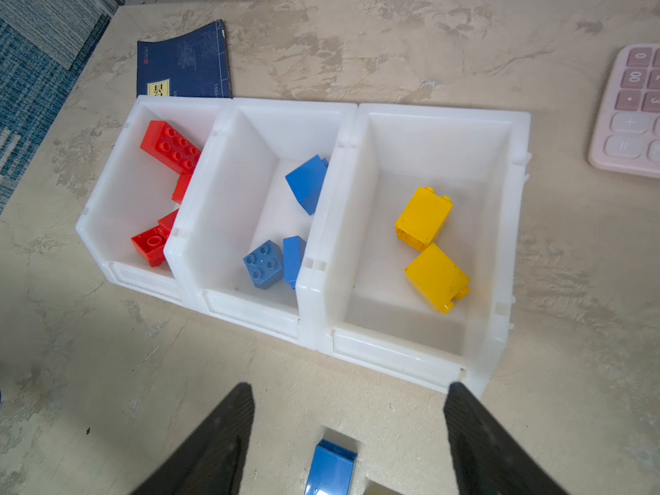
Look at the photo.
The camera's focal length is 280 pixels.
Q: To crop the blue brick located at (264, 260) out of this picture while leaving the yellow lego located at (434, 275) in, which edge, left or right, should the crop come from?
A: Left
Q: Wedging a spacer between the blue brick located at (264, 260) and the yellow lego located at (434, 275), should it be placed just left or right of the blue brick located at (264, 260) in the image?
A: Right
